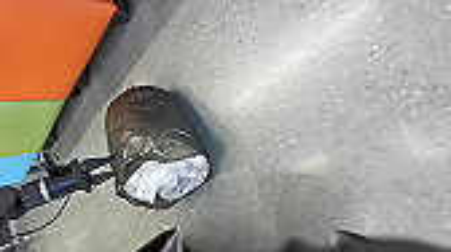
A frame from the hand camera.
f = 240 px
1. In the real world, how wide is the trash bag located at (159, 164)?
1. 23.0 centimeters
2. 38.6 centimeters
1
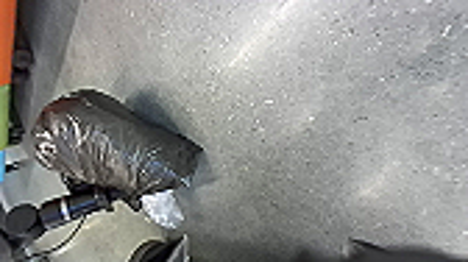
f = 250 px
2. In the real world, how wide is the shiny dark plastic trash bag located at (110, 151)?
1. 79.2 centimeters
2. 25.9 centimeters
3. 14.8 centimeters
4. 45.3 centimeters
3
